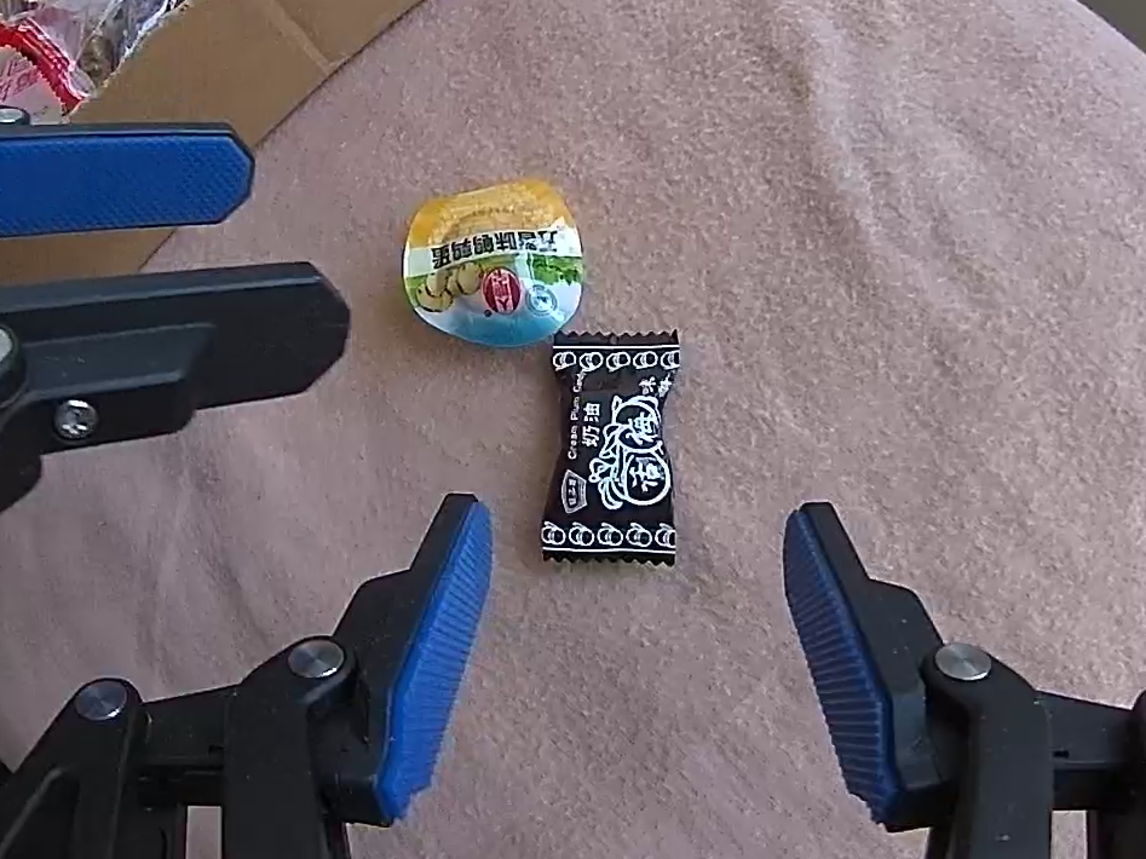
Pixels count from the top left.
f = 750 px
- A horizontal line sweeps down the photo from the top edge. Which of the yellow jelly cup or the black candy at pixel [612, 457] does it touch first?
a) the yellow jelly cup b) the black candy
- a) the yellow jelly cup
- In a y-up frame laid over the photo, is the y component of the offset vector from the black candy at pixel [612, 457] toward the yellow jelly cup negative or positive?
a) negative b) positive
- b) positive
